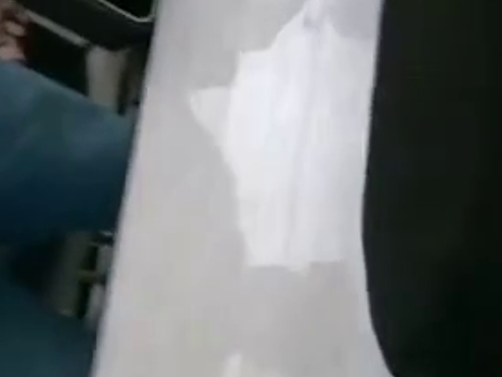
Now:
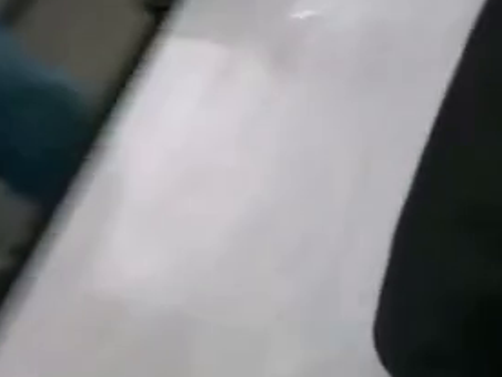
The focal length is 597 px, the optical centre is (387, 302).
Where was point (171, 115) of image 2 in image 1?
[168, 208]
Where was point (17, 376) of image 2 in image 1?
out of view
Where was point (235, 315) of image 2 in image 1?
[239, 371]
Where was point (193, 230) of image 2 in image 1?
[199, 304]
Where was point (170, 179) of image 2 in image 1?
[177, 264]
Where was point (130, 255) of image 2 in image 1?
[163, 336]
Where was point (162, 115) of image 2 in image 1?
[162, 210]
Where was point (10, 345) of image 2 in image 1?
out of view
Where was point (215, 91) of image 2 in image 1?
[192, 178]
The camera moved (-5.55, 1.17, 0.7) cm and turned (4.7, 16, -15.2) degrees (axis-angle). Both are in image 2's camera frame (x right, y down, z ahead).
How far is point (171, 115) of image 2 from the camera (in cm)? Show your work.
In image 1: (168, 208)
Lens distortion: small
Without the rotation = (168, 208) rotated by (-4.7, -16, 15.2) degrees = (-9, 162)
Shift in x = -9 - 171 = -180 px
Pixels from centre = -9 - 387 = -396 px
Depth = (focal length * move right - pixels from centre * move ahead) / shift = (597 * (-5.55) - (-396) * 0.7) / (-180) = (-3313.35 - (-277.2)) / (-180) = -3036.15 / (-180) = 16.9 cm
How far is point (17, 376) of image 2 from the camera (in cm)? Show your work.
In image 1: out of view, so can't triangulate
Depth by eye ~ 15.2 cm
